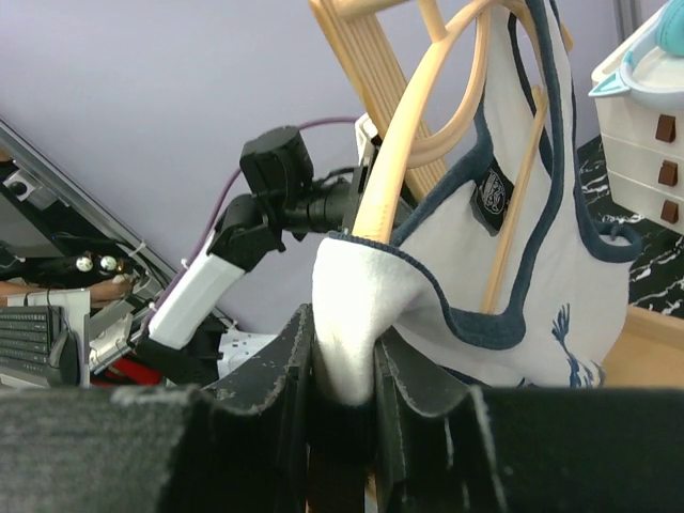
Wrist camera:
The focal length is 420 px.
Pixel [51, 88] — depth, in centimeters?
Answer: 63.2 cm.
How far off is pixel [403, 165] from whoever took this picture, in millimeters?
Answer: 139 mm.
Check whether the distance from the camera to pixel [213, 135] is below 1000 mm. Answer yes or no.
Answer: Yes.
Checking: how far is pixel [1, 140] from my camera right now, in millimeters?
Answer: 638 mm.
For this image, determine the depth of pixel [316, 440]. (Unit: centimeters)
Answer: 11.4 cm.
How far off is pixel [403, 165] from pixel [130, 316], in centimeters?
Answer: 148.8 cm.
